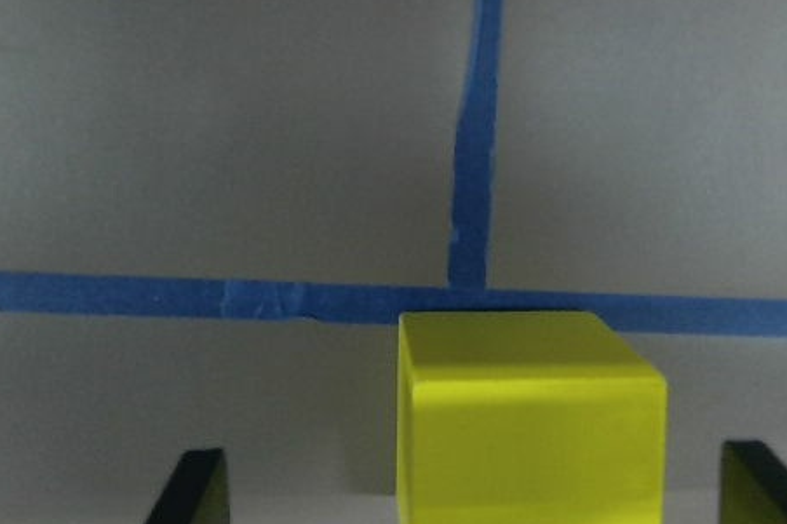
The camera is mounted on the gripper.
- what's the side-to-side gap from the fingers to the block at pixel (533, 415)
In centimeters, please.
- 1.3 centimeters to the right
